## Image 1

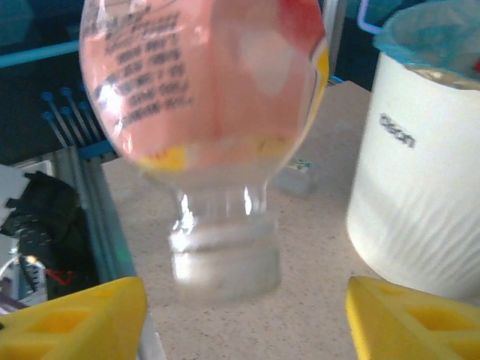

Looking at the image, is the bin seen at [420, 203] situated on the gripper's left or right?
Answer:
right
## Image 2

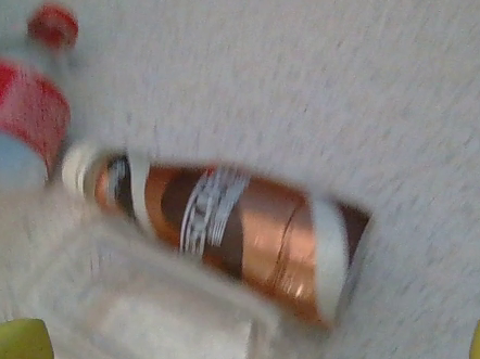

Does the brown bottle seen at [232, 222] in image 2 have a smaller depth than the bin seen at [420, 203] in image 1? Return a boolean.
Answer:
True
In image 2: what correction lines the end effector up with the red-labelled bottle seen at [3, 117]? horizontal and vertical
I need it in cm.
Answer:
12.7 left, 0.8 up
